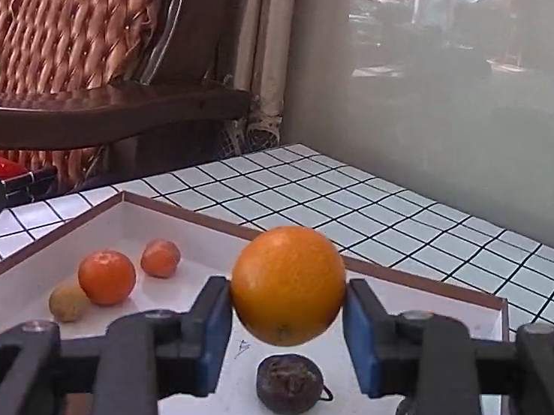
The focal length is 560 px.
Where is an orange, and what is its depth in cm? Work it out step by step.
Pixel: (287, 278)
Endpoints: (288, 226), (288, 345)
Size in the image = 345 - 226 = 119 px
Actual size ≈ 3.1 cm
Depth = focal length · actual size / size in the image = 560 · 3.1 / 119 = 14.6 cm
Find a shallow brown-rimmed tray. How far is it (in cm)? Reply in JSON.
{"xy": [7, 294], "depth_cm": 34.2}
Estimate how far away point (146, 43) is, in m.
0.750
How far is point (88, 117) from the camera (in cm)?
61.3
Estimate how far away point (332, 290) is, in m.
0.136
